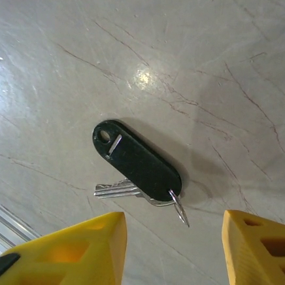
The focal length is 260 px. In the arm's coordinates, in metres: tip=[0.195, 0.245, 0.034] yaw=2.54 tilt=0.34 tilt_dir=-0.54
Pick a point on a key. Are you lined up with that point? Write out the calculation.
Key: at (137, 161)
Going straight down, the gripper lands at: (192, 182)
Offset right in the picture ≈ -0.026 m
Offset up in the picture ≈ 0.008 m
Picture right, in the arm's axes = (cos(yaw), sin(yaw)) = (cos(2.54), sin(2.54)) = (-0.824, 0.566)
Picture up, in the arm's axes = (-sin(yaw), cos(yaw)) = (-0.566, -0.824)
Move = offset right * picture right + offset up * picture up = -0.026 * (-0.824, 0.566) + 0.008 * (-0.566, -0.824) = (0.017, -0.021) m
Goal = tip + move = (0.195, 0.245) + (0.017, -0.021) = (0.212, 0.224) m
Distance to move = sqrt(0.017^2 + (-0.021)^2) = 0.027 m
Lined up (within 0.02 m)? 0.027 >= 0.02, so no
